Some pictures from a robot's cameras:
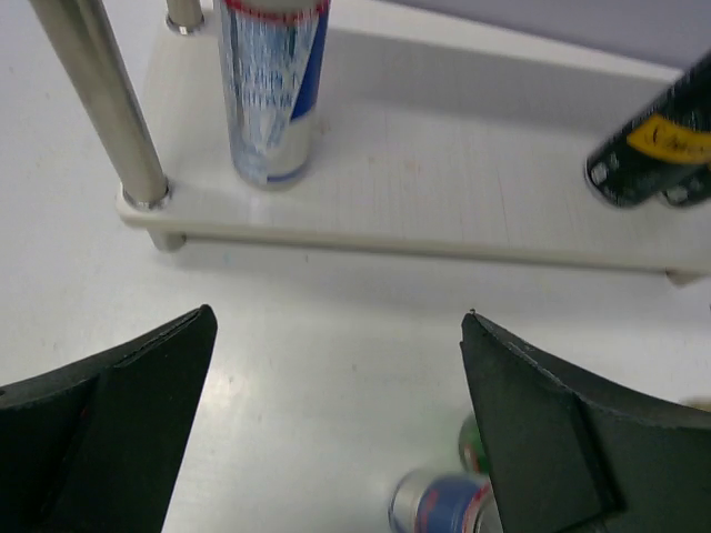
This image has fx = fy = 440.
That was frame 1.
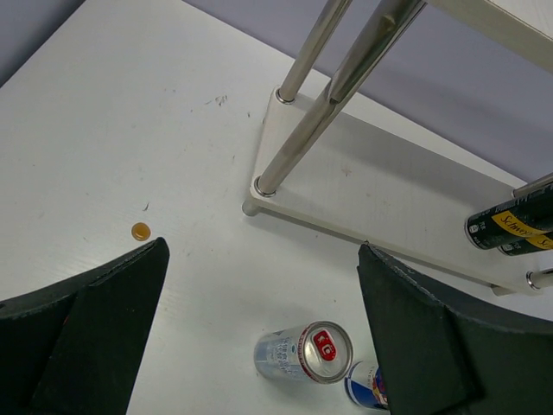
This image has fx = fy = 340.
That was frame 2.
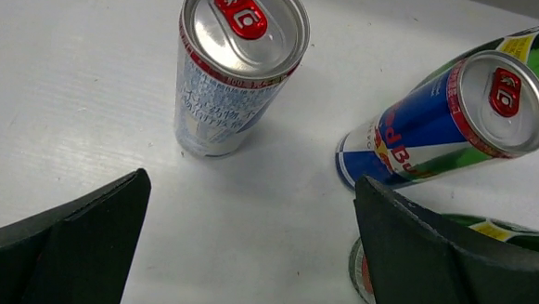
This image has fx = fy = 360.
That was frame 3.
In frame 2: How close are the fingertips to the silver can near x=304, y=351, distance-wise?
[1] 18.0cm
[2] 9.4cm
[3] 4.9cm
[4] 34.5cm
[1]
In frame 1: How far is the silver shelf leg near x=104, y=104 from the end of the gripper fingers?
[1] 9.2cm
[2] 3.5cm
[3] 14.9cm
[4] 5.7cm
[3]
